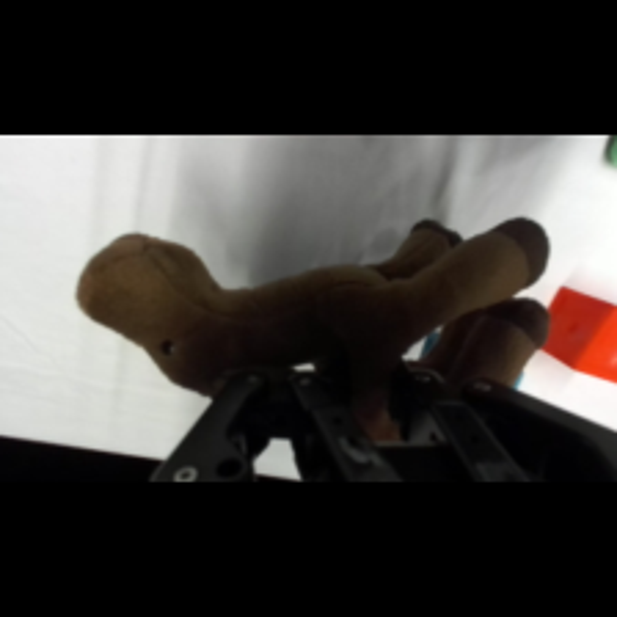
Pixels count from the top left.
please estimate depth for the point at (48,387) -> 30.1 cm
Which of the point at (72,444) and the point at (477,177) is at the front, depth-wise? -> The point at (477,177)
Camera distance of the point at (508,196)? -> 25.8 cm
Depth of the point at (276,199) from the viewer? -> 25.2 cm
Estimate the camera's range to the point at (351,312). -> 12.5 cm
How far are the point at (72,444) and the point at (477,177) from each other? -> 43.2 cm
